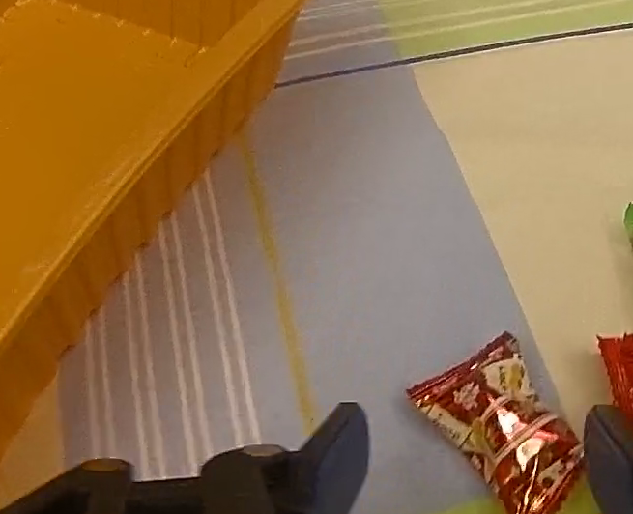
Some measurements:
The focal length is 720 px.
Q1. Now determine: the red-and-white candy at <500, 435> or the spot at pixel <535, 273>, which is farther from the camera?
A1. The spot at pixel <535, 273> is farther.

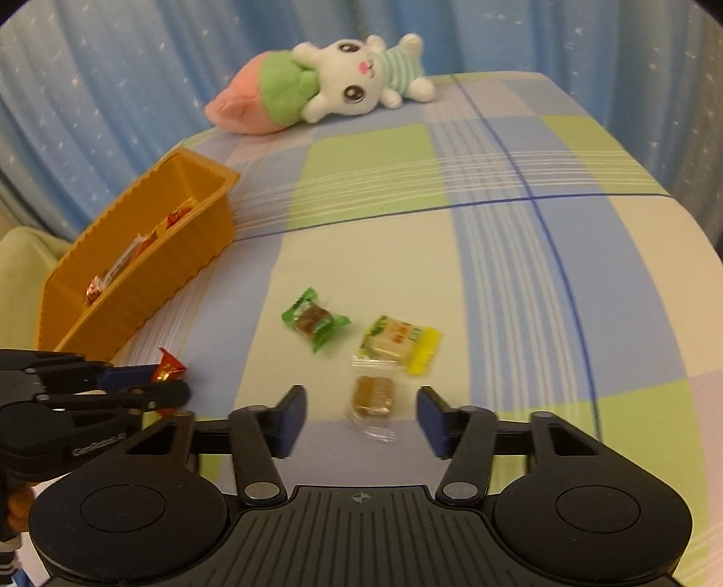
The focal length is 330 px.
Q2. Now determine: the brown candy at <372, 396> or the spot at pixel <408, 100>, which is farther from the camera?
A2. The spot at pixel <408, 100> is farther.

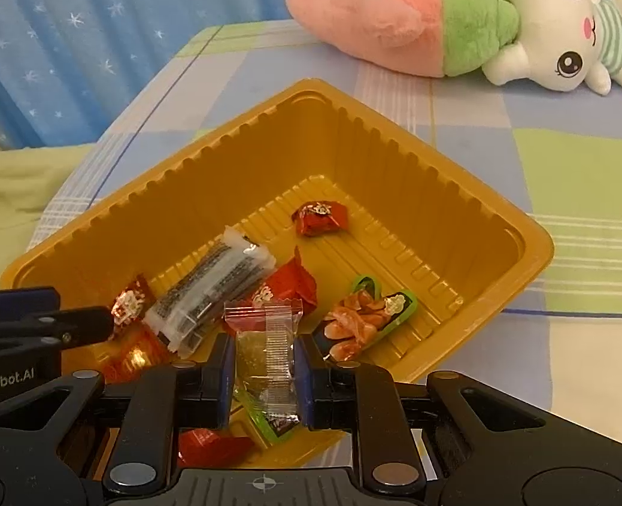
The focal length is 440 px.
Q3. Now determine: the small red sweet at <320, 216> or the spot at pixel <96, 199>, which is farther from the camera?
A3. The spot at pixel <96, 199> is farther.

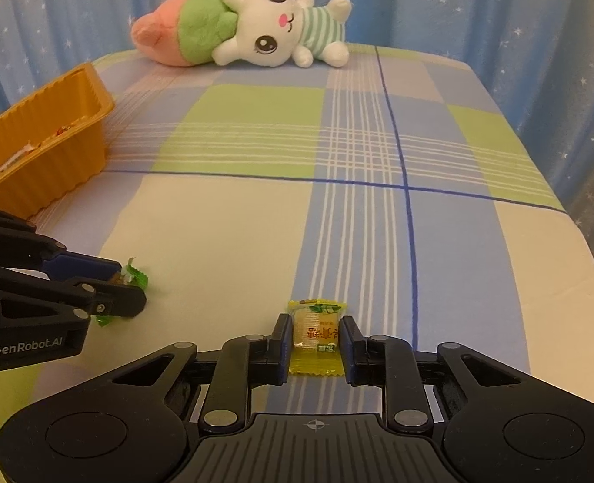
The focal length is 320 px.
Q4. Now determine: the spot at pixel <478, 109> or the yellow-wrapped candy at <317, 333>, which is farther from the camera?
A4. The spot at pixel <478, 109> is farther.

